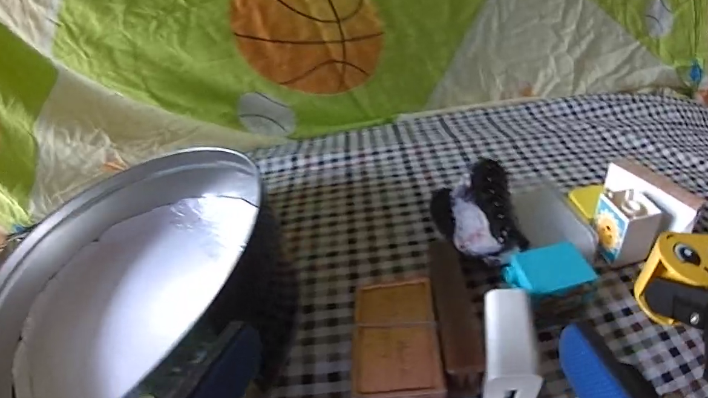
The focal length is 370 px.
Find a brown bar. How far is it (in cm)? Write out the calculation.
Pixel: (462, 336)
Endpoints: (437, 321), (475, 315)
Size in the image = sqrt((475 - 437)^2 + (321 - 315)^2) = 38 px
Real size ≈ 1.8 cm
Depth = focal length * real size / size in the image = 370 * 1.8 / 38 = 17.5 cm
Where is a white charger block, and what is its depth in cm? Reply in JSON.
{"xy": [512, 379], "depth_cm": 13.0}
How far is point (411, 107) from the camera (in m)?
0.431
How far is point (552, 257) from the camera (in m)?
0.187
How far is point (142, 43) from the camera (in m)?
0.280
